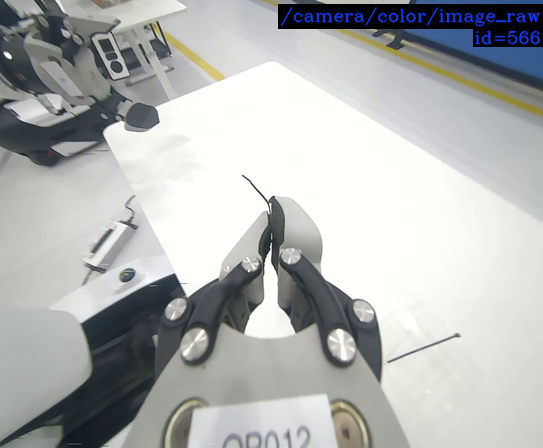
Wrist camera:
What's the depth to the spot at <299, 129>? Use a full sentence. The spot at <299, 129> has a depth from the camera of 48.5 cm.
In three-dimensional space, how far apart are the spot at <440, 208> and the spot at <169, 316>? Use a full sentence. The segment joining the spot at <440, 208> and the spot at <169, 316> has a length of 47.8 cm.
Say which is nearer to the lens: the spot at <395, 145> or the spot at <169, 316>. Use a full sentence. Looking at the spot at <395, 145> and the spot at <169, 316>, what sits nearer the lens is the spot at <169, 316>.
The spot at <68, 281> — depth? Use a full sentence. The range from the camera to the spot at <68, 281> is 104.0 cm.
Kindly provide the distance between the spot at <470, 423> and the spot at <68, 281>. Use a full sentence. Measured in 3D, the distance from the spot at <470, 423> to the spot at <68, 281> is 162.0 cm.
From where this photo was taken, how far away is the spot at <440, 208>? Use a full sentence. The distance between the camera and the spot at <440, 208> comes out to 37.4 cm.
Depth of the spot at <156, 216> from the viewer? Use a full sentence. From the lens, the spot at <156, 216> is about 38.0 cm away.
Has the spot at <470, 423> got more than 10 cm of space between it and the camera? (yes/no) Yes.
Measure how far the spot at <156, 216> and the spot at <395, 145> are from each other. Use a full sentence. Between the spot at <156, 216> and the spot at <395, 145>, the distance is 55.2 cm.
